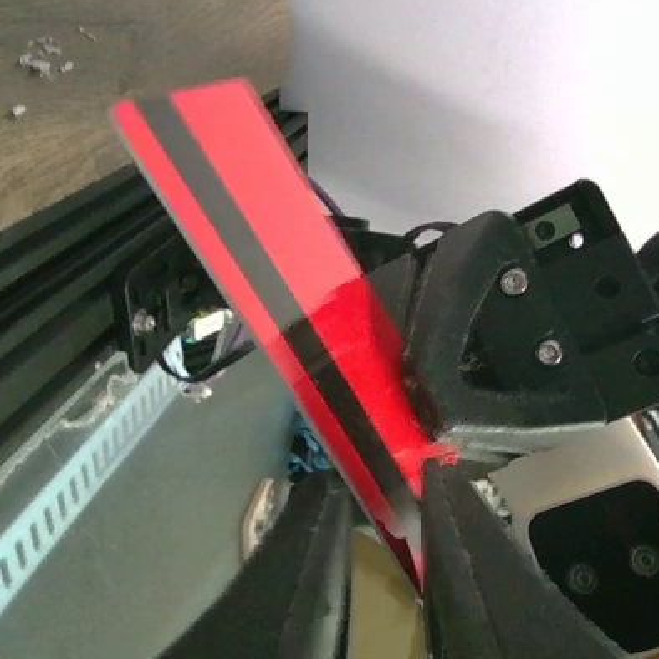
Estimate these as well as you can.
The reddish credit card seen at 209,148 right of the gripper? no
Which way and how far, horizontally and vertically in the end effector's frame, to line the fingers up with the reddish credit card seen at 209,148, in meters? Move the gripper 0.028m left and 0.044m up.
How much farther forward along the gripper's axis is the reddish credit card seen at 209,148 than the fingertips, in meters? It's 0.031m.
